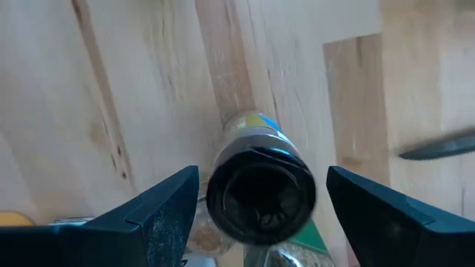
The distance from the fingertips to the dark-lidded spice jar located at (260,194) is 2 centimetres.
